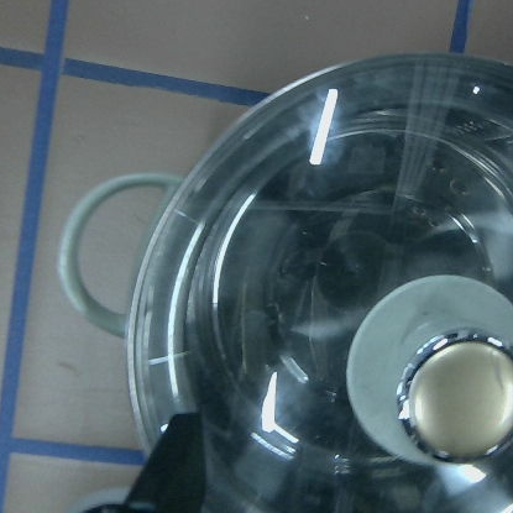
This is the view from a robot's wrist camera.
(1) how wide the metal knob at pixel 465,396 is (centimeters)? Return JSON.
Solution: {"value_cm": 4.0}
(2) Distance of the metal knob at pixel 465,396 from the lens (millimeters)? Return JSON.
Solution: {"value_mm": 185}
